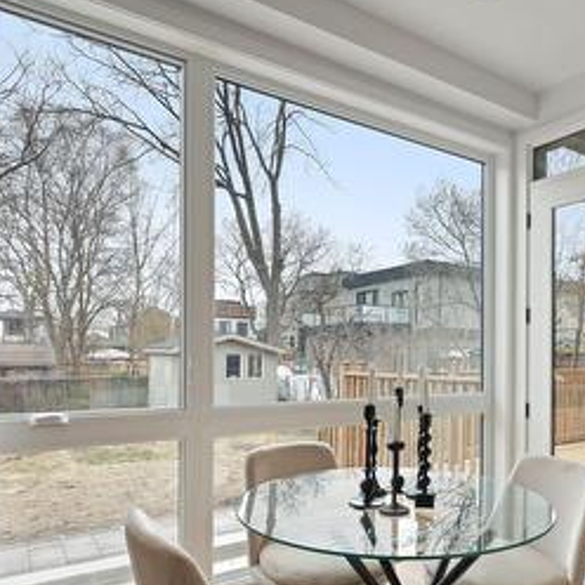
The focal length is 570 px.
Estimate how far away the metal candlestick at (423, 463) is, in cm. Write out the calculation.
Endpoints: (423, 407), (423, 508)
True size ≈ 35.6 cm
Size in the image = 508 − 407 = 101 px
Distance = focal length × true size ÷ size in the image = 570 × 35.6 ÷ 101 = 200.9 cm
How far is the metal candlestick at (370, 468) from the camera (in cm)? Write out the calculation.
Endpoints: (375, 404), (361, 508)
True size ≈ 36.5 cm
Size in the image = √((375 − 361)² + (508 − 404)²) = 105 px
Distance = focal length × true size ÷ size in the image = 570 × 36.5 ÷ 105 = 198.1 cm
